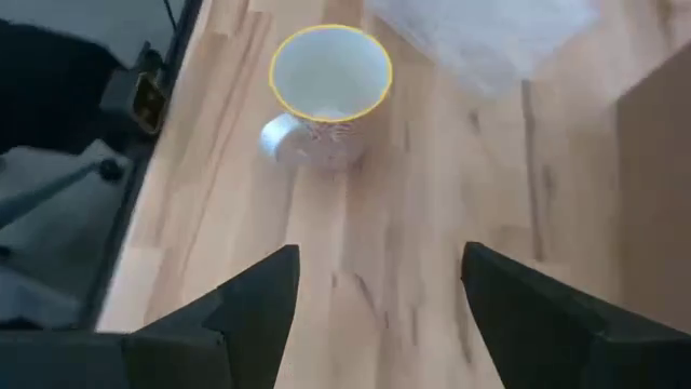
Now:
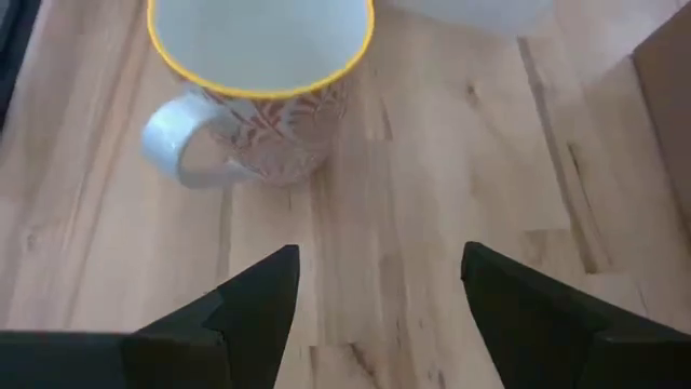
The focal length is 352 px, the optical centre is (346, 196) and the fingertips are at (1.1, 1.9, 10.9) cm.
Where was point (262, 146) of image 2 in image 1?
[320, 144]
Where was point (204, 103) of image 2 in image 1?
[293, 119]
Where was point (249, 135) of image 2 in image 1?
[313, 138]
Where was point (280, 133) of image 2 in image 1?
[330, 139]
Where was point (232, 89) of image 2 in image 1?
[308, 116]
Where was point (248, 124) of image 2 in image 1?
[314, 132]
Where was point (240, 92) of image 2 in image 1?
[311, 118]
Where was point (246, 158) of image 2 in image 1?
[310, 150]
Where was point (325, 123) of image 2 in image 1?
[357, 135]
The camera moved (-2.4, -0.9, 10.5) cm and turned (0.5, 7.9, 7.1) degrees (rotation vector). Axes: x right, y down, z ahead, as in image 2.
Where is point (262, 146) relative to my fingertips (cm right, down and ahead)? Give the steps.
Same point in image 1: (320, 144)
Lens distortion: small
Corrected for the turn = (320, 144) rotated by (-0.5, -7.9, -7.1) degrees = (264, 153)
Disparity in y = 153 - 146 = 7 px, too small to triangulate
Depth by eye ≈ 15.5 cm
Right of the camera = (x - centre x) × depth / focal length = (262 - 346) × 15.5 / 352 = -3.7 cm
Down from the camera = (y - centre y) × depth / focal length = (146 - 196) × 15.5 / 352 = -2.2 cm
From the fingertips = (right, down, depth) - fingertips = (-3.7, -2.2, 15.5) - (1.1, 1.9, 10.9) = (-4.8, -4.1, 4.6) cm
Between the fingers? no
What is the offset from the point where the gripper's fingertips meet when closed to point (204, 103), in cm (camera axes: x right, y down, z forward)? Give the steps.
Same point in image 1: (293, 119)
Lens distortion: small
Corrected for the turn = (293, 119) rotated by (-0.5, -7.9, -7.1) degrees = (233, 130)
Disparity in x = 233 - 204 = 29 px
Pixels from centre = 233 - 346 = -113 px
Depth = (focal length × move right - pixels from centre × move ahead) / disparity = (352 × (-2.4) - (-113) × 10.5) / 29 = (-844.8 - (-1186.5)) / 29 = 341.7 / 29 = 11.8 cm
Right of the camera = (x - centre x) × depth / focal length = (204 - 346) × 11.8 / 352 = -4.8 cm
Down from the camera = (y - centre y) × depth / focal length = (103 - 196) × 11.8 / 352 = -3.1 cm
From the fingertips = (right, down, depth) - fingertips = (-4.8, -3.1, 11.8) - (1.1, 1.9, 10.9) = (-5.9, -5.0, 0.9) cm
Between the fingers? no
